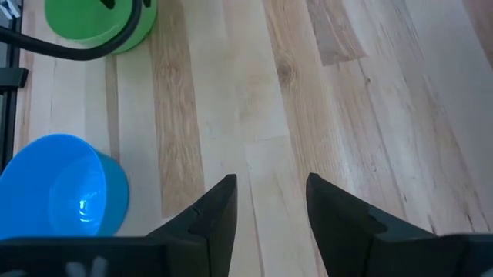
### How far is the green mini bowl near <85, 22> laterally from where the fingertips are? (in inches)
8.2 left

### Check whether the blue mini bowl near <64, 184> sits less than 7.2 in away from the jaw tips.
No.

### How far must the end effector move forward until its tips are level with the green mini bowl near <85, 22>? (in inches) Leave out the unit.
9.2

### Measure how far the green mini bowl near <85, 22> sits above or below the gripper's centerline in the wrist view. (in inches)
3.3 up

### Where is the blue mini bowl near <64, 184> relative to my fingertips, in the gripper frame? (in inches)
8.1 left / 3.2 down / 5.2 forward

